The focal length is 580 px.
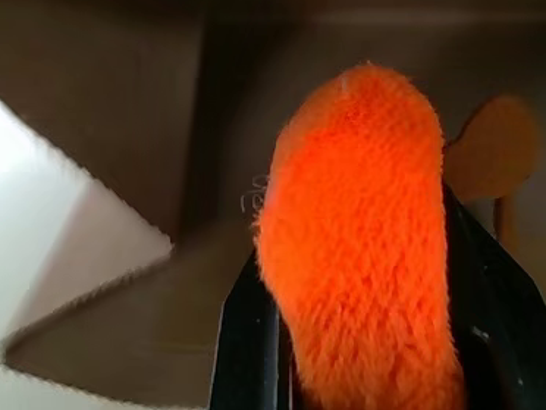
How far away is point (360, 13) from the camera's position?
15.5 cm

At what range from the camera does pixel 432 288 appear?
6.2 cm

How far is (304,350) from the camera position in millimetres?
63

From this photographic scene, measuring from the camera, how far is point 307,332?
0.062 meters

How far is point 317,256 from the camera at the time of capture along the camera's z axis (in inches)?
2.46

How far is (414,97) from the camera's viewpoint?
0.243 ft

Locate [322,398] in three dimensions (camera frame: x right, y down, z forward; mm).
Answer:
(5, 20, 61)

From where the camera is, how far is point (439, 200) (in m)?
0.068

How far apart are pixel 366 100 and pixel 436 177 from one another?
0.013 metres

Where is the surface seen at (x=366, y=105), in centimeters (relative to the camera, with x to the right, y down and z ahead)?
(1.1, -1.2, 7.0)

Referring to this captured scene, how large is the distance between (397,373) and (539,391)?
0.54 inches

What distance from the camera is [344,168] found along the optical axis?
0.213 ft

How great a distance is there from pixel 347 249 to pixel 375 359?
0.011 m

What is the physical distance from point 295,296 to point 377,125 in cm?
2.2

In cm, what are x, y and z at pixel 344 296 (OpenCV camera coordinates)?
(0.7, 0.9, 6.1)

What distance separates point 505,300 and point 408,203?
1.6cm

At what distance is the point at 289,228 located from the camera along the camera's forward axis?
65 millimetres

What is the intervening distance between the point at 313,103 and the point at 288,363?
0.033 m
